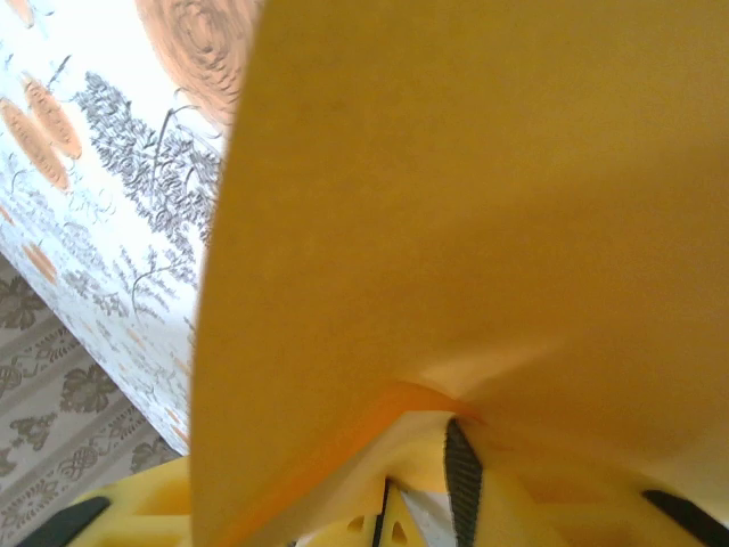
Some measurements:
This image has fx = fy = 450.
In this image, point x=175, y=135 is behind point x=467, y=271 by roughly 3.5 cm.
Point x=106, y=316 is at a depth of 30.2 cm.
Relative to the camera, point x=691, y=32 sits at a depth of 4.1 cm.
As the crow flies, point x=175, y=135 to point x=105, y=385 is 60.2 cm.
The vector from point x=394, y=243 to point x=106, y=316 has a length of 29.6 cm.
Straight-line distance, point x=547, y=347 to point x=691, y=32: 4.8 cm.
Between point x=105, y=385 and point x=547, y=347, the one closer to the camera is point x=547, y=347.
